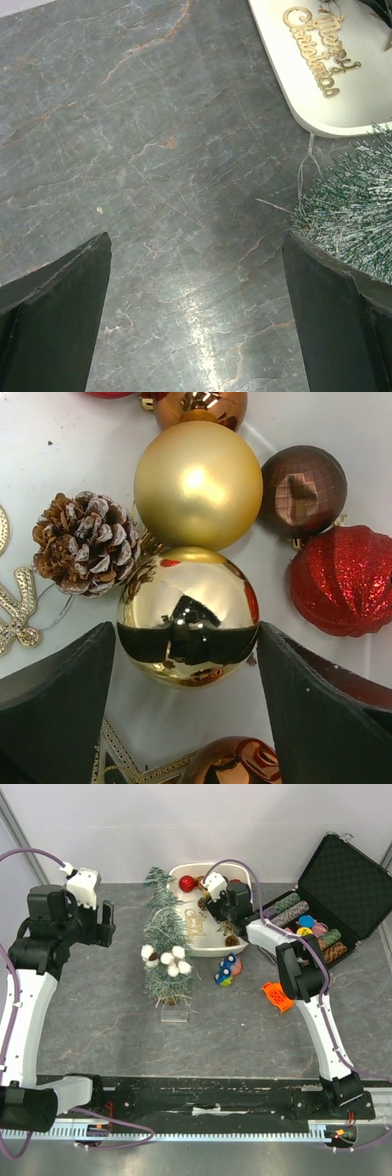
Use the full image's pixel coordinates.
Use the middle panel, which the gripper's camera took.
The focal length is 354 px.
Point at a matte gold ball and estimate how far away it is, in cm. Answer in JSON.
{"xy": [197, 483], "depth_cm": 14.1}
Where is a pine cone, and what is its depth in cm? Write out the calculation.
Location: (84, 542)
Opposite edges: (37, 543), (140, 543)
Size in the image = 140 − 37 = 103 px
True size ≈ 3.8 cm
Depth = focal length × true size ÷ size in the image = 354 × 3.8 ÷ 103 = 13.1 cm
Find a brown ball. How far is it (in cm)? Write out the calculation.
Location: (304, 490)
Opposite edges: (270, 529), (330, 454)
Size in the image = √((330 − 270)² + (529 − 454)²) = 96 px
True size ≈ 4.7 cm
Depth = focal length × true size ÷ size in the image = 354 × 4.7 ÷ 96 = 17.3 cm
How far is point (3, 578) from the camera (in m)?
0.15
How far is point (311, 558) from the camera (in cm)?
17.0
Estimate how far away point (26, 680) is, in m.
0.09
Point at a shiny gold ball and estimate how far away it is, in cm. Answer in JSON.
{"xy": [187, 613], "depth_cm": 12.2}
